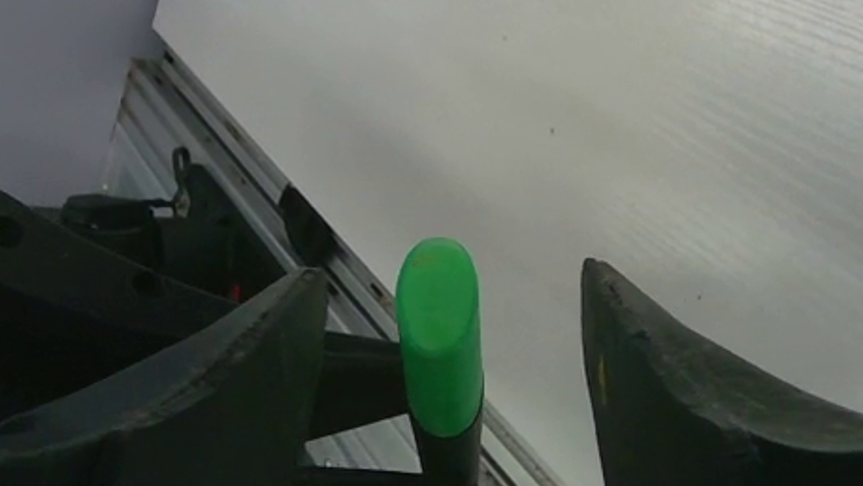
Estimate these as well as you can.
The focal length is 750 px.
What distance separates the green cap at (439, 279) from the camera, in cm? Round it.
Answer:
Roughly 14 cm.
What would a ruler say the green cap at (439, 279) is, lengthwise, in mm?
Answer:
Roughly 40 mm.
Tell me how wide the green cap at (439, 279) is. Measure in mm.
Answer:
Roughly 14 mm.
